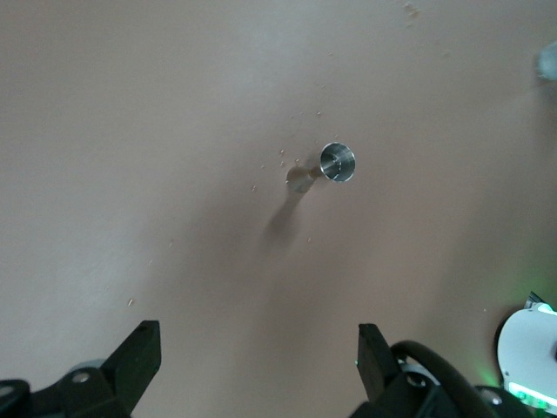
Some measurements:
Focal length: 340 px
Does the jigger at (x=300, y=178) lie closer than 10 cm to the tips of the claw?
(A) Yes (B) No
(B) No
